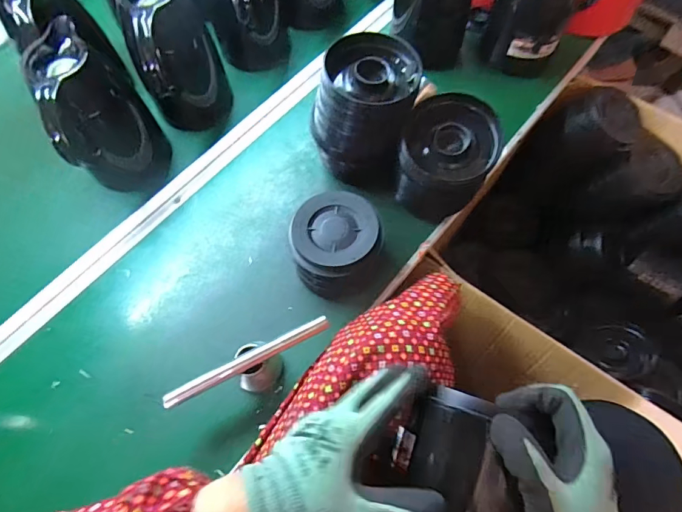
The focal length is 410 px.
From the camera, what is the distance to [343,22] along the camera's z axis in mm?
805

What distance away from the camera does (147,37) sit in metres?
0.53

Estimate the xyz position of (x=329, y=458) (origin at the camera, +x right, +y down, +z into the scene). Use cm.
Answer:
(-0.8, 14.9, 30.5)

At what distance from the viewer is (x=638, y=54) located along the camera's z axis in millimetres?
1517

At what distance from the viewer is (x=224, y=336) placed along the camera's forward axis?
56.2cm

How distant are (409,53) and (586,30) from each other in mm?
457

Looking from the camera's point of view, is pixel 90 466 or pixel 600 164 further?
pixel 600 164

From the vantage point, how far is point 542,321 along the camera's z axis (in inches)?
32.73

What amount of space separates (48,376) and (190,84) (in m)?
0.47

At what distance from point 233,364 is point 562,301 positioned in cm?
66.1

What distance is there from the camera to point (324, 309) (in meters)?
0.58

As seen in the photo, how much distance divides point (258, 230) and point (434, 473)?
0.41m

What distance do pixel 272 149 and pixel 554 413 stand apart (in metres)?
0.53

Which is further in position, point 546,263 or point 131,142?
point 546,263

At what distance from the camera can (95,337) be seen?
55.4cm

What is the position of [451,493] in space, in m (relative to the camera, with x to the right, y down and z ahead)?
(0.088, 0.191, 0.333)

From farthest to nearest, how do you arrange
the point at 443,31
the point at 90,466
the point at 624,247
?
the point at 624,247
the point at 443,31
the point at 90,466

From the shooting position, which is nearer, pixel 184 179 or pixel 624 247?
pixel 184 179

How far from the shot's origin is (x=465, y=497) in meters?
0.33

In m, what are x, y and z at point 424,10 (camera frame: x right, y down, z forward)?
(0.137, -0.402, 0.680)

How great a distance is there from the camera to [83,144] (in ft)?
1.89

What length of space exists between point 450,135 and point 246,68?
17.45 inches

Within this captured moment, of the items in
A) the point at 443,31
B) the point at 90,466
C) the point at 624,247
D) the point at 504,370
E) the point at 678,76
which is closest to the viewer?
the point at 90,466
